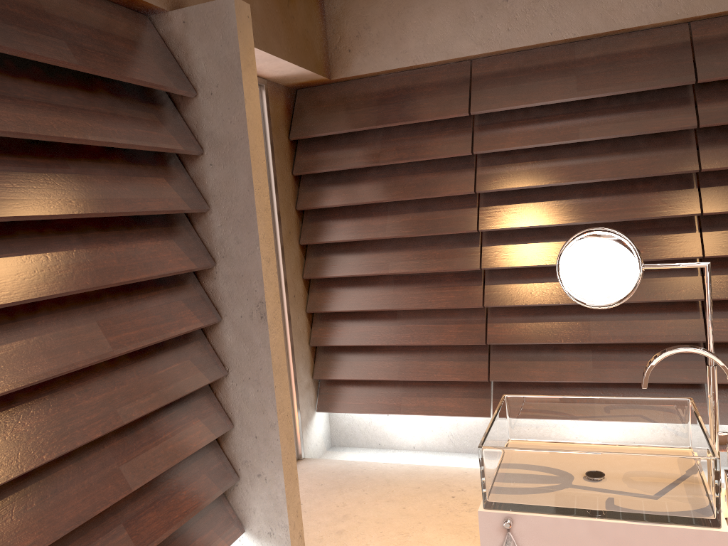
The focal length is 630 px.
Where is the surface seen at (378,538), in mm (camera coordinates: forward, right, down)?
(2485, 57, 1047)

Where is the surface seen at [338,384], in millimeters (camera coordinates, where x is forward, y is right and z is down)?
(3553, -142, 631)

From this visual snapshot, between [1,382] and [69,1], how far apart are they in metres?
1.06

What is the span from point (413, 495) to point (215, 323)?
1304 mm

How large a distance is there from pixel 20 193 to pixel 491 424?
1.19m

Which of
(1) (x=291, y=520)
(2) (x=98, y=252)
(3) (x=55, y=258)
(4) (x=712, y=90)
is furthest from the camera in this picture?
(4) (x=712, y=90)

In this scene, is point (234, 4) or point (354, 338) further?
point (354, 338)

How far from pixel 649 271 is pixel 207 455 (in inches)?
82.9

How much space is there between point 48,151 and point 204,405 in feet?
3.13

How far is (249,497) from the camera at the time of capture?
221cm

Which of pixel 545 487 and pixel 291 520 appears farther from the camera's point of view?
pixel 291 520

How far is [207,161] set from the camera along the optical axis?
2.11 metres

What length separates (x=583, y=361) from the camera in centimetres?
305

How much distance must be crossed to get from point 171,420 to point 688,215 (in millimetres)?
2300

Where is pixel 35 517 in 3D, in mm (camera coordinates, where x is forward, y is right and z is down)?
(1466, -764, 568)

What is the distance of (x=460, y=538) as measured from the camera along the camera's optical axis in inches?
95.7

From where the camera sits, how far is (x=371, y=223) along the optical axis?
10.9 feet

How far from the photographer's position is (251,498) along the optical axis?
2.21 m

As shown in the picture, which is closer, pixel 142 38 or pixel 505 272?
pixel 142 38

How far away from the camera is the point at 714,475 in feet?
3.50

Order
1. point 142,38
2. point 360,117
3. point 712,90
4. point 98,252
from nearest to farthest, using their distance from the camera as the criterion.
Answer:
point 98,252 < point 142,38 < point 712,90 < point 360,117

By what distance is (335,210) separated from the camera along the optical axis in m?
3.46

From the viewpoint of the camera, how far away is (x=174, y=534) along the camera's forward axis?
198 centimetres
